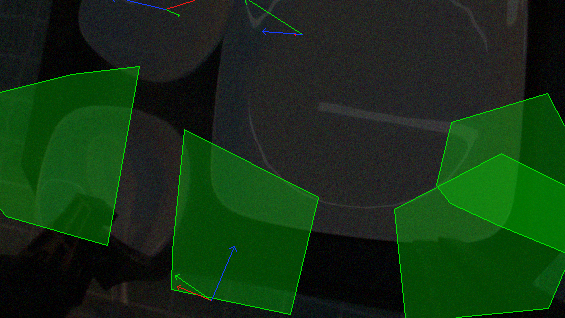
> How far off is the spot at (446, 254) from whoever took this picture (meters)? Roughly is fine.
about 0.10 meters
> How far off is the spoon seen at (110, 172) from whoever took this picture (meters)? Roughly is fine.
about 0.34 meters
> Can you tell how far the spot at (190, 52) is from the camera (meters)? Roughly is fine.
about 0.35 meters
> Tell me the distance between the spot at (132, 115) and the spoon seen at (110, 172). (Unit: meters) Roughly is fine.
about 0.05 meters
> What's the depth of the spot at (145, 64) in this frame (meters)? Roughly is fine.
about 0.35 meters
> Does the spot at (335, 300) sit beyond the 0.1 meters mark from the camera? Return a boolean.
true
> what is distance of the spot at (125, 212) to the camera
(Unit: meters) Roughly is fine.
about 0.33 meters
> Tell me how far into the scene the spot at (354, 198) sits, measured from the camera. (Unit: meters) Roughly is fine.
about 0.33 meters
